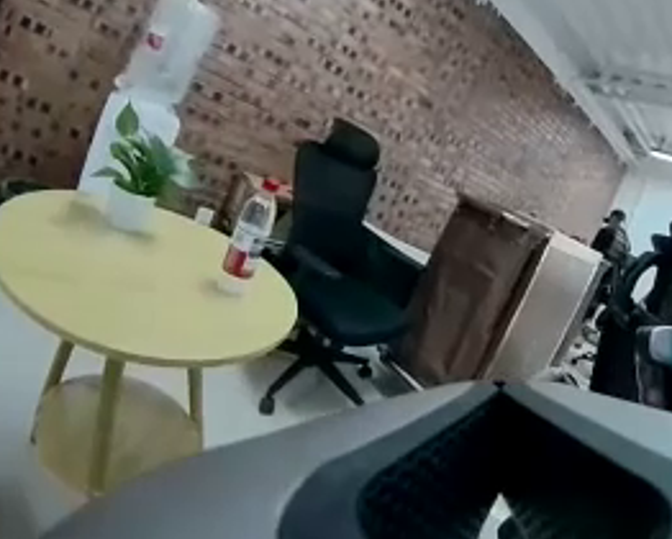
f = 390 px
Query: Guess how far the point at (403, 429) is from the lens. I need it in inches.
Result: 3.4 in
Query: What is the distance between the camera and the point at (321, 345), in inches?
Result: 75.1 in
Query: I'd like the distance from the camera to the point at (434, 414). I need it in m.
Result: 0.091 m
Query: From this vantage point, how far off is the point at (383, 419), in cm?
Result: 9.2 cm
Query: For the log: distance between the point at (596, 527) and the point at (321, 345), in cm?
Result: 187.3 cm
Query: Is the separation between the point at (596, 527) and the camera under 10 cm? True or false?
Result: True
